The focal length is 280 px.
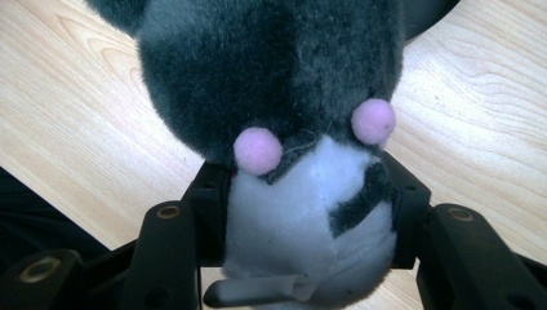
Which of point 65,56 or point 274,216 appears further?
point 65,56

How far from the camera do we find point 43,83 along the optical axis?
237 mm

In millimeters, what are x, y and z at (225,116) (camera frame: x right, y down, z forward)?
(-13, -10, 74)

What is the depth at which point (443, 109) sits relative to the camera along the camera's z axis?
20.6 cm

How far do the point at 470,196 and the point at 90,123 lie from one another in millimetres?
309

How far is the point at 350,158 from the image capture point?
0.247ft

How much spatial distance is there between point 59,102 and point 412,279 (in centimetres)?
32.4

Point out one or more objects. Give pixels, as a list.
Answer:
- plush toy (278, 71)

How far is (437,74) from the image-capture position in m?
0.20

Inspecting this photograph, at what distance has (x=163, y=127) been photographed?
0.753 feet

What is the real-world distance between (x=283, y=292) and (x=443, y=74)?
0.20 m

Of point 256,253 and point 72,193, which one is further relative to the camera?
point 72,193

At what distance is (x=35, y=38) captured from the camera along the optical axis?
23.5 centimetres

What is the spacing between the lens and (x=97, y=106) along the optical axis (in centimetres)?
23.4

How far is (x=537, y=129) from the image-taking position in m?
0.20

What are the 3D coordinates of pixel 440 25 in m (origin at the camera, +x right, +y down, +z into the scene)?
(0.122, -0.094, 0.202)

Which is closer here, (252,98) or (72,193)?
(252,98)

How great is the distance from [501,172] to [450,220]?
0.613 ft
